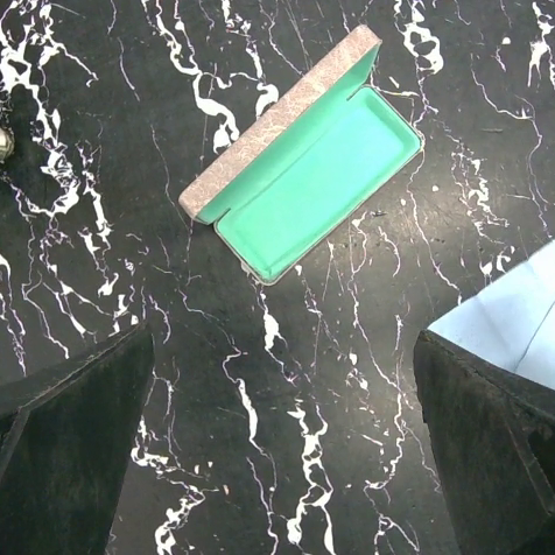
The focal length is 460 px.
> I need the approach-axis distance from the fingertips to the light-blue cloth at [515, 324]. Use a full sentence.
Projected onto the approach axis, the distance from the fingertips to the light-blue cloth at [515, 324] comes to 11.9 centimeters.
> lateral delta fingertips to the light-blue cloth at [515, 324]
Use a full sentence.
With respect to the gripper tips, the lateral displacement of the light-blue cloth at [515, 324] is 18.2 centimeters right.
